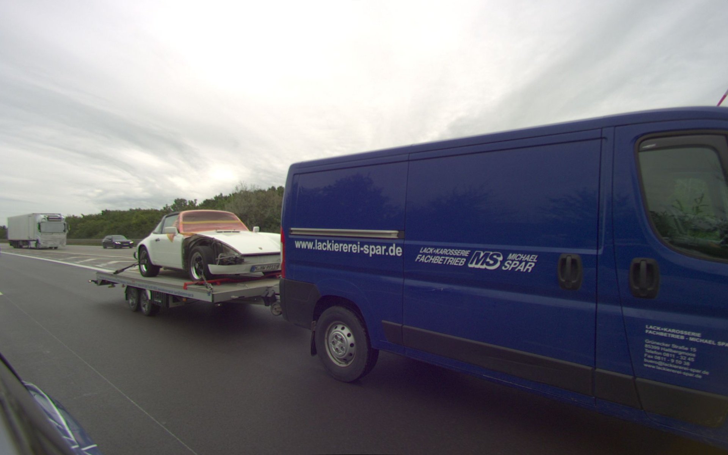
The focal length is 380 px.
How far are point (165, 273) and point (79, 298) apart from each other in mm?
3078

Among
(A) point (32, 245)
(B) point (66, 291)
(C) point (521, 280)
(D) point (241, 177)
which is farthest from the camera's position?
(A) point (32, 245)

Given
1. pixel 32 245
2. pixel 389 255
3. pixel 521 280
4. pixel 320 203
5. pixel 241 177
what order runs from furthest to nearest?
pixel 32 245 → pixel 241 177 → pixel 320 203 → pixel 389 255 → pixel 521 280

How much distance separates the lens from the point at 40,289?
1061 centimetres

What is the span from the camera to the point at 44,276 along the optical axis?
14182 mm

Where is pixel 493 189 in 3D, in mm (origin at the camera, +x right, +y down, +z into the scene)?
(1009, -270, 2822)

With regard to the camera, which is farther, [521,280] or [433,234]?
[433,234]

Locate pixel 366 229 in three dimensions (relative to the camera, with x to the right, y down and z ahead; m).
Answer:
(0.07, 0.03, 3.51)

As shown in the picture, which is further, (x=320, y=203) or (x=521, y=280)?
(x=320, y=203)

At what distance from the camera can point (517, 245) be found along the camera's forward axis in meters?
2.57

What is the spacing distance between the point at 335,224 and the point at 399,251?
82cm

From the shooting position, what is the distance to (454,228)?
2.70m

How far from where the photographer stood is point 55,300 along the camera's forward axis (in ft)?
29.3

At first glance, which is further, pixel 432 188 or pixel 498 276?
pixel 432 188

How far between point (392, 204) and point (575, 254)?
1407 mm

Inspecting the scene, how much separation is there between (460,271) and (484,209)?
48 cm

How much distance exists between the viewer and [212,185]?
17.7 feet

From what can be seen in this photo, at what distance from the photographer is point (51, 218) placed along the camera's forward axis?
4437cm

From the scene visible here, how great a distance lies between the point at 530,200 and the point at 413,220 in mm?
1841

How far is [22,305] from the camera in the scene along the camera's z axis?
8.33m

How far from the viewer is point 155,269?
7.45 meters

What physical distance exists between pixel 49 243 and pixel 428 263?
5434cm

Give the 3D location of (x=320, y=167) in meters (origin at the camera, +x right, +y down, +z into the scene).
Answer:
(-0.39, -0.60, 3.92)
